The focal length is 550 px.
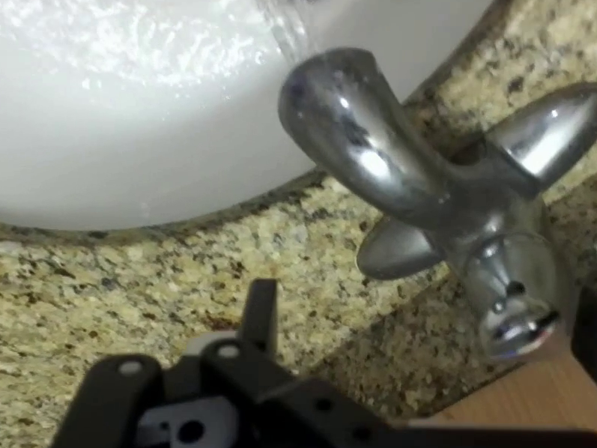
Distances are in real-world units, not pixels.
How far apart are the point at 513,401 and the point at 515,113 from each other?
0.467 ft

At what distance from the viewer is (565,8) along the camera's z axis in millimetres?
234

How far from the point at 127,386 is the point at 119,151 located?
23.3cm

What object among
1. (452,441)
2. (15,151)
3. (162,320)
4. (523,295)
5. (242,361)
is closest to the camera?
(452,441)

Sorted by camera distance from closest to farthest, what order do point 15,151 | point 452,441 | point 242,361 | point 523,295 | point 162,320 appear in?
point 452,441, point 242,361, point 523,295, point 15,151, point 162,320

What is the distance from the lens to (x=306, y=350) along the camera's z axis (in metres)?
0.382

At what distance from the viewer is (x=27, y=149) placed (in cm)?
30.8

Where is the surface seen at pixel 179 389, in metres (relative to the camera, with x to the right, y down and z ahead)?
(-0.024, 0.034, 0.112)

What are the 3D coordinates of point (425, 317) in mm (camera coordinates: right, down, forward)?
(79, 58, 336)

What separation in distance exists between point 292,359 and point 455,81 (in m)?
0.223

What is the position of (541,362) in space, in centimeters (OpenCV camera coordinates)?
(12.0, 6.8, 26.3)

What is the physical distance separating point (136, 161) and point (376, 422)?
0.846 feet

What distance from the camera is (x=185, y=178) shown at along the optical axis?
315mm

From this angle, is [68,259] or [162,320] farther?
[162,320]

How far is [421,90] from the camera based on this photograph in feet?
0.886

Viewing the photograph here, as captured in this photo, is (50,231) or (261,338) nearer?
(261,338)

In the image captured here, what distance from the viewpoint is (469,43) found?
253 millimetres

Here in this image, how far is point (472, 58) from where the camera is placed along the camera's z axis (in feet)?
0.821

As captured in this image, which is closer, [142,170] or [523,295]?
[523,295]

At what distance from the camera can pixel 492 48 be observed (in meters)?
0.245

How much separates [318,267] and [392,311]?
0.067 m

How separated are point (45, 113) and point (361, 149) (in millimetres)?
195

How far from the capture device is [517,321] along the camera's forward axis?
0.207 meters
